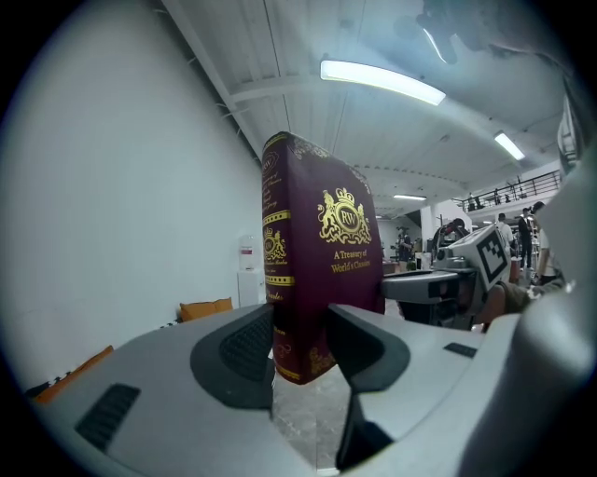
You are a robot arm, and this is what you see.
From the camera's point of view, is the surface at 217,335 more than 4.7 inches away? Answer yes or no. no
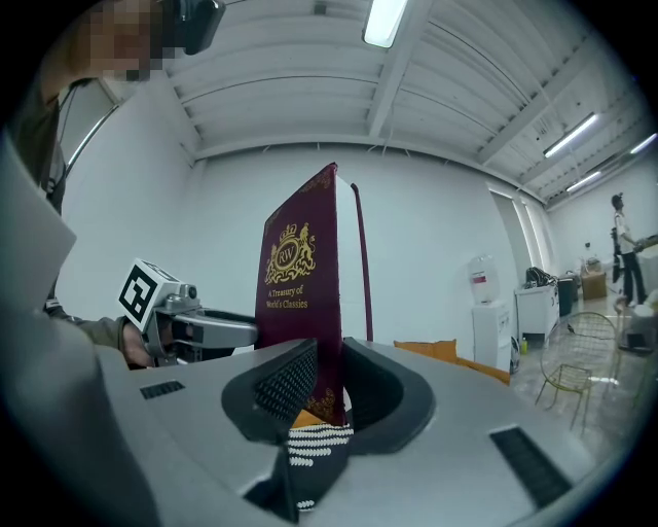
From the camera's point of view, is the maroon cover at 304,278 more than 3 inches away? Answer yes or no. yes
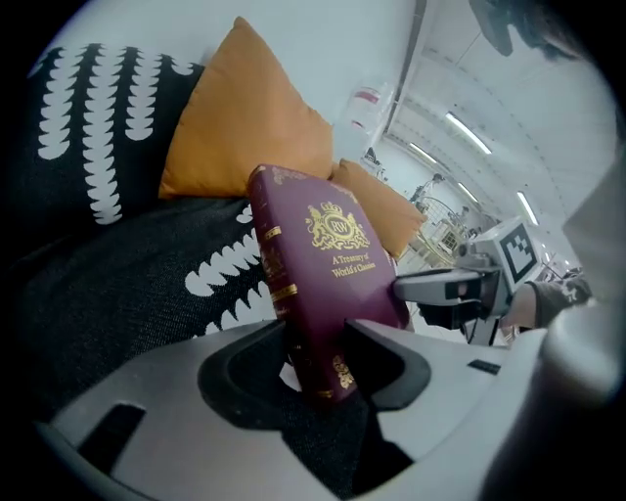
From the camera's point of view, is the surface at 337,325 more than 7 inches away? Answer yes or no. no
